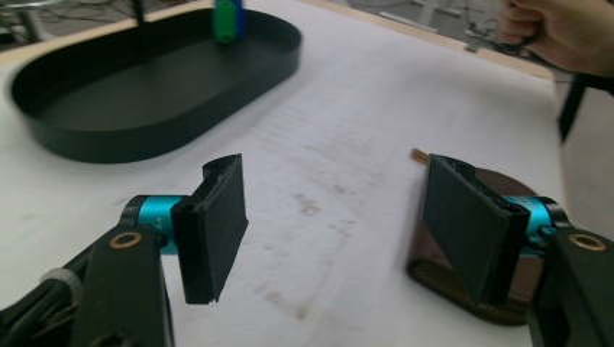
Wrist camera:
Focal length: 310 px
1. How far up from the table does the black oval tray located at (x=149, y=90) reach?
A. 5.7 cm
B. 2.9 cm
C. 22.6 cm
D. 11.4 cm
B
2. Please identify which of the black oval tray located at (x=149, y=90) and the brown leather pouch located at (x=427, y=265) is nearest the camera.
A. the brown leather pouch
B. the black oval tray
A
